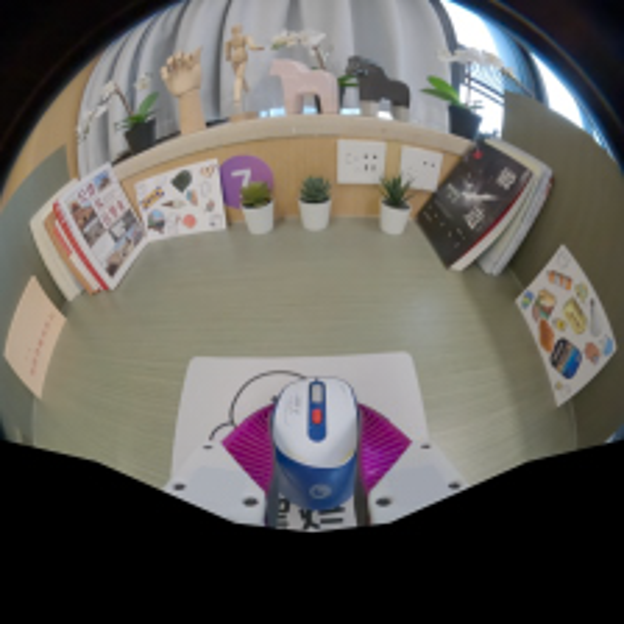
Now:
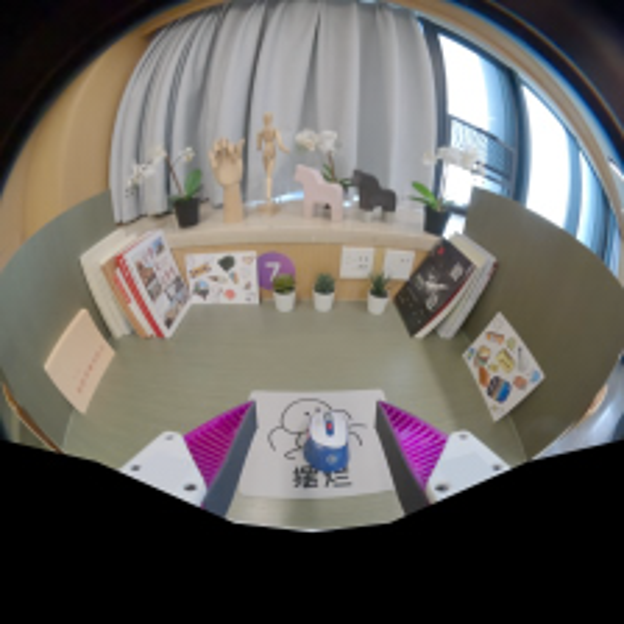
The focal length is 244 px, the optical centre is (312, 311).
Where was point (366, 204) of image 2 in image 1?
[369, 96]
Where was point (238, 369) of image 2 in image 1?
[181, 322]
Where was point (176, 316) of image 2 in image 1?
[125, 259]
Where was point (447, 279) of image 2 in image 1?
[493, 188]
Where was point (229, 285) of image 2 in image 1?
[188, 209]
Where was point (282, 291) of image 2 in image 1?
[253, 204]
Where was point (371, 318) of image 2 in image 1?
[387, 239]
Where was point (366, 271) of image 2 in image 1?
[375, 174]
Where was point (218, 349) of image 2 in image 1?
[163, 295]
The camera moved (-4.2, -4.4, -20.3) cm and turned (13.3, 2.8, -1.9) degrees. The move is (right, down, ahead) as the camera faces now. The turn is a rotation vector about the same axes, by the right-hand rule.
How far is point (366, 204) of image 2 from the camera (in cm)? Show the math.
In image 1: (369, 96)
Lens distortion: too large to triangulate
Estimated depth ≈ 62.9 cm
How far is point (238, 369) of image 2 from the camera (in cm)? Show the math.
In image 1: (181, 322)
Lens distortion: too large to triangulate
Estimated depth ≈ 48.7 cm
